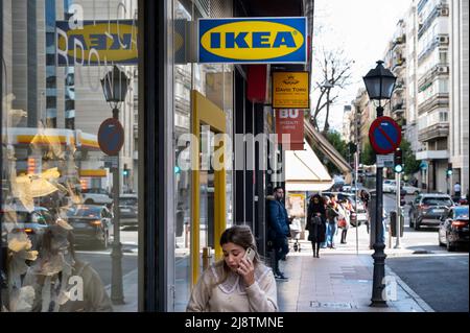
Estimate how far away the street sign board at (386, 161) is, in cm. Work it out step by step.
Opposite edges: (376, 160), (394, 160)
Real size ≈ 30.9 cm
Size in the image = 394 - 376 = 18 px
Focal length ≈ 780 px
Distance from the camera = focal length · real size / size in the image = 780 · 30.9 / 18 = 1339.0 cm
